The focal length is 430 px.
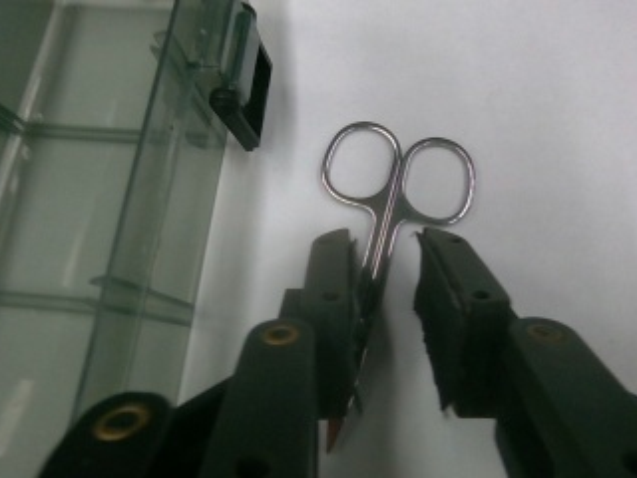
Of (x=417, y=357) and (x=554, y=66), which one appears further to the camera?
(x=554, y=66)

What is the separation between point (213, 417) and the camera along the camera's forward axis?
0.066 m

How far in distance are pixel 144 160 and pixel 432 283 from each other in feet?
0.192

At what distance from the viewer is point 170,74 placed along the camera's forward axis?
8.6 centimetres

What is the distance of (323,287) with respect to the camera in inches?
3.22

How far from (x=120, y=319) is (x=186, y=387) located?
0.127 feet

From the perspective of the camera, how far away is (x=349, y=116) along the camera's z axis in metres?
0.127

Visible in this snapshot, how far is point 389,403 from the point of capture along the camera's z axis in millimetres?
104

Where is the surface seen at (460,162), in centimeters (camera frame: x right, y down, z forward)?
(4.1, -2.2, 12.1)

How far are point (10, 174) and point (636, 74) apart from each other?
0.613 feet

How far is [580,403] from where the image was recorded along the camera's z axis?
0.052 meters

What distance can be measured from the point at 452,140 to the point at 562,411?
0.290 ft

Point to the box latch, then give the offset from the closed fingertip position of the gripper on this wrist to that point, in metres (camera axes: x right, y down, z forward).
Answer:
(247, 84), offset (-0.034, -0.039, -0.006)

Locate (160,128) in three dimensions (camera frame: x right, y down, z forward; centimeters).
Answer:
(-3.0, -2.1, 8.4)

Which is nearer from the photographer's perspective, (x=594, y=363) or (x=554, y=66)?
(x=594, y=363)

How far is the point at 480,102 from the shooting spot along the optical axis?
0.126m

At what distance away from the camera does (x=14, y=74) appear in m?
0.129

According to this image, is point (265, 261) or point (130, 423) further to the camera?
point (265, 261)
